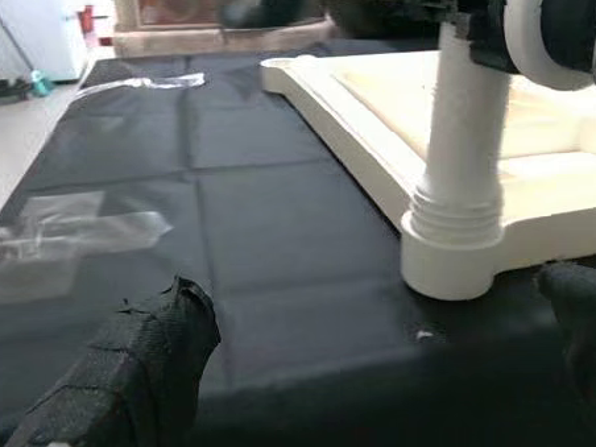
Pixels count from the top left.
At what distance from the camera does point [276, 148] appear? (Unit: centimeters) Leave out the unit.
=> 52.4
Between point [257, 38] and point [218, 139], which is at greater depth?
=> point [257, 38]
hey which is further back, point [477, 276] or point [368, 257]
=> point [368, 257]
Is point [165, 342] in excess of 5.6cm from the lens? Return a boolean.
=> true
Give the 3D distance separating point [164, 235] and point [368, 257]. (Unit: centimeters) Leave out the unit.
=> 14.4
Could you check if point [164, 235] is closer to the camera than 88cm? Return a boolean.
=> true
